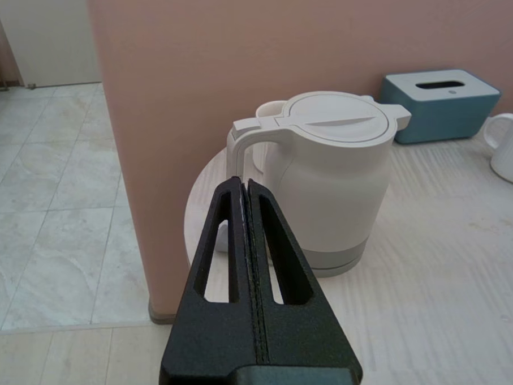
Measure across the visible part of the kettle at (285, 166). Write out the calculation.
Physical span: about 18.4 cm
Edges: (226, 147), (382, 198)
Apparent span = sqrt((382 - 226)^2 + (198 - 147)^2) = 164 px
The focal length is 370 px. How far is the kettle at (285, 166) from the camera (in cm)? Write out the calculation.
Distance from the camera = focal length * physical span / apparent span = 370 * 18.4 / 164 = 41.5 cm
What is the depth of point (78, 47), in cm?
255.9
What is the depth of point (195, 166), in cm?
84.4
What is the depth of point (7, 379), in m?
1.157
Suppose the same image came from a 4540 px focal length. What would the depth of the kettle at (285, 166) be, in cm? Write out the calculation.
Distance from the camera = focal length * physical span / apparent span = 4540 * 18.4 / 164 = 509.4 cm
